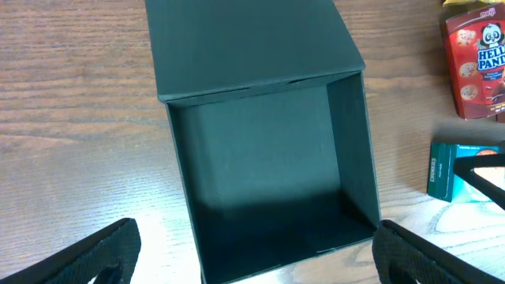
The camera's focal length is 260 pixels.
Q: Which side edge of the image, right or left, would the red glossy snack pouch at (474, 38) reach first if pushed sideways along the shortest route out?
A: Right
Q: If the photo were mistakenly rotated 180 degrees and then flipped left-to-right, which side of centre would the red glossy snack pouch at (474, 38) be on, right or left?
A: Right
